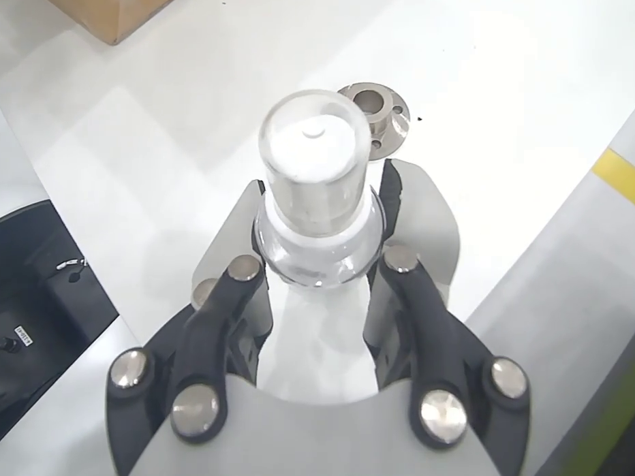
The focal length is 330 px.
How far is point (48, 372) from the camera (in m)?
0.508
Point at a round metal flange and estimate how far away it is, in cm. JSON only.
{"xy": [385, 110], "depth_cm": 19.3}
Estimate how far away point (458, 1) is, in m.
0.252
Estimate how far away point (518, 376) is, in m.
0.066
